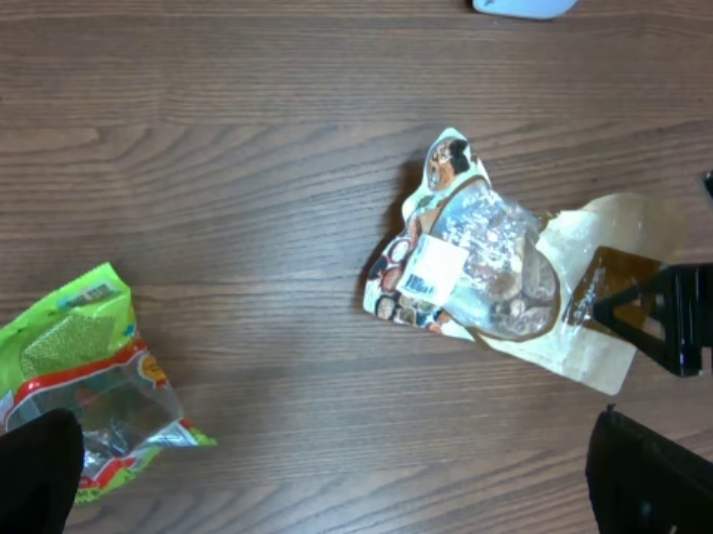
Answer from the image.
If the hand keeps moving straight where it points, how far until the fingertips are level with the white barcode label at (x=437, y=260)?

25.8 cm

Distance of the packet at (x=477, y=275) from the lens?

36.6 cm

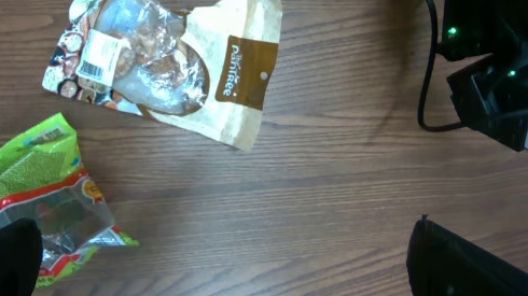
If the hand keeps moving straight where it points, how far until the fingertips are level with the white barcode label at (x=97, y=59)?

26.0 cm

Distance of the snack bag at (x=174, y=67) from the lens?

35.6 cm

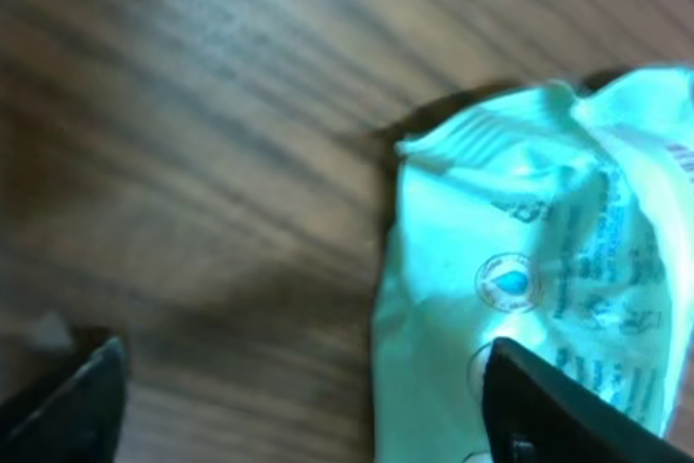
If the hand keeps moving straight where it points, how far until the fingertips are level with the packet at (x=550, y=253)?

2.1 cm

